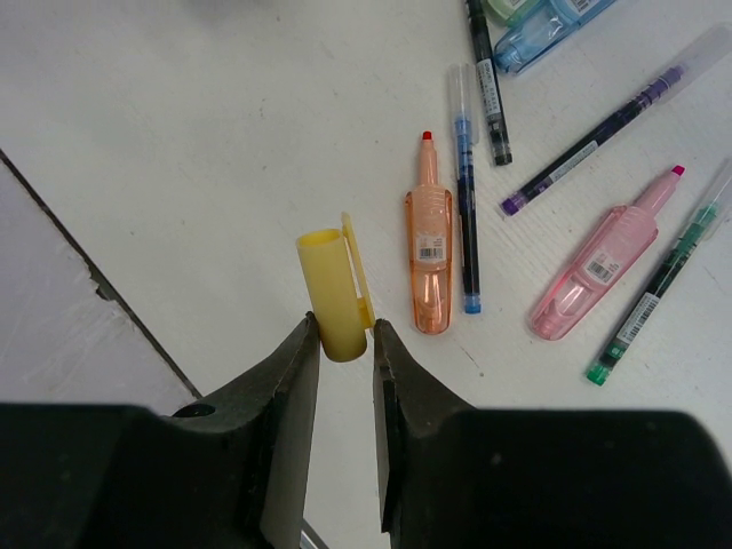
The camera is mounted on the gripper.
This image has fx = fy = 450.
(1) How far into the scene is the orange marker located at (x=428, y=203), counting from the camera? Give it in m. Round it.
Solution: about 0.25 m
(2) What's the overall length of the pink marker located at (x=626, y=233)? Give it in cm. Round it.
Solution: about 12 cm
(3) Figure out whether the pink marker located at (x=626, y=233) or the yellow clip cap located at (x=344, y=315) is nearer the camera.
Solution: the yellow clip cap
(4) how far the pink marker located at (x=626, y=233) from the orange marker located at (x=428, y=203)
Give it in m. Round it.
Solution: about 0.11 m
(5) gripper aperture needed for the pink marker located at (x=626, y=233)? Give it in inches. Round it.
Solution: about 1 in
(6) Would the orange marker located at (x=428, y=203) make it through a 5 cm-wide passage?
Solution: yes
